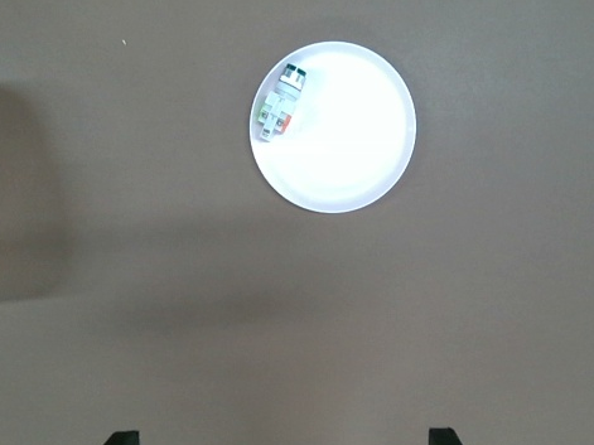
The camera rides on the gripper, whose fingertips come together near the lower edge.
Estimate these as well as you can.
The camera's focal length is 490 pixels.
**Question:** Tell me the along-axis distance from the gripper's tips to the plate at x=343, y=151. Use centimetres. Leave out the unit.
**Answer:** 41.5

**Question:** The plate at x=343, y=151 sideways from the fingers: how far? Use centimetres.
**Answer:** right by 4.5

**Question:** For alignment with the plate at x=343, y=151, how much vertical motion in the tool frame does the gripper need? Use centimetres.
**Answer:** up by 13.9

